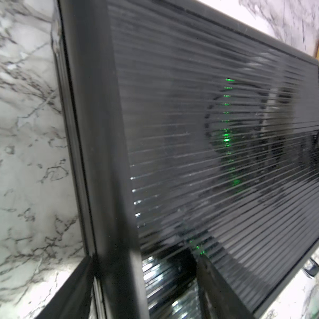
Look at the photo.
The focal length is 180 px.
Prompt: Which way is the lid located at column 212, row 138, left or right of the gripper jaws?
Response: right

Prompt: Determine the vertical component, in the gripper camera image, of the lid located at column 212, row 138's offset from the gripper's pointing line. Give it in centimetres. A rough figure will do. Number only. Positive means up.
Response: +5

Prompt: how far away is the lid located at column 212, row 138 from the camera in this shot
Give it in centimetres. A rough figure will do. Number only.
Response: 11

